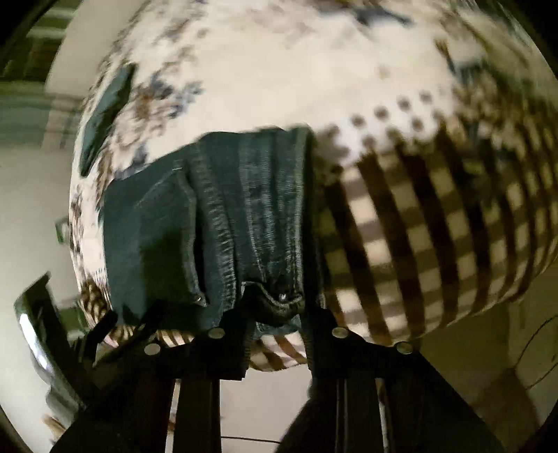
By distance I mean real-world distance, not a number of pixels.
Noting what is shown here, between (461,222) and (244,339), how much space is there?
0.116 meters

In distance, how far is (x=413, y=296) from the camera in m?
0.090

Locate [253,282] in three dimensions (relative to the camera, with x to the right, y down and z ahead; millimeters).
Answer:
(-13, 26, 115)

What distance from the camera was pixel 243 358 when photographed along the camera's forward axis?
0.227 ft

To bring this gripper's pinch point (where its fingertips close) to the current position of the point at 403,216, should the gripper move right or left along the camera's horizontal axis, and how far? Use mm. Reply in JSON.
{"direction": "right", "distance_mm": 60}

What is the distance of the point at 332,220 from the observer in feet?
0.354

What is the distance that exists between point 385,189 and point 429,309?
68mm

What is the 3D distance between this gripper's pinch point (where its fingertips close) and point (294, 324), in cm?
2.4

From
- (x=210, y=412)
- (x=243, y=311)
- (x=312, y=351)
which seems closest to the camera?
(x=210, y=412)

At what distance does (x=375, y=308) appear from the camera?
0.099 metres

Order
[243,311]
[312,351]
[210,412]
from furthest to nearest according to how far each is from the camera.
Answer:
1. [243,311]
2. [312,351]
3. [210,412]

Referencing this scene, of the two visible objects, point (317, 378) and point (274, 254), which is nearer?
point (317, 378)

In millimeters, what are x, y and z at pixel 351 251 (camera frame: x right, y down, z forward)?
(37, 8, 104)

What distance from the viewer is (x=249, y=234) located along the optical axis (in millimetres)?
114

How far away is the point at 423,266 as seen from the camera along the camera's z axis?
0.087 metres

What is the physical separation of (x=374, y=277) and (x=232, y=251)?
78 mm

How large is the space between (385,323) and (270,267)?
0.232ft

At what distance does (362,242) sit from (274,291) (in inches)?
2.05

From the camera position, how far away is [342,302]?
0.107 metres

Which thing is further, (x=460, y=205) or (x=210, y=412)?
(x=460, y=205)

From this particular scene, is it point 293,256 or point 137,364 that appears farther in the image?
point 293,256

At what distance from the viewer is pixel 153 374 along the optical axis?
0.174ft

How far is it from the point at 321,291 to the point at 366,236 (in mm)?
37

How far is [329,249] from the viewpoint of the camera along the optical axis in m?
0.109

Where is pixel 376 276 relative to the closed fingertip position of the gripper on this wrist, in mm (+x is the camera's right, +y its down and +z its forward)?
(48, -16, -31)

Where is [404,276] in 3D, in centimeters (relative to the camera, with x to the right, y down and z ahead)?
(6.3, 2.0, 9.2)
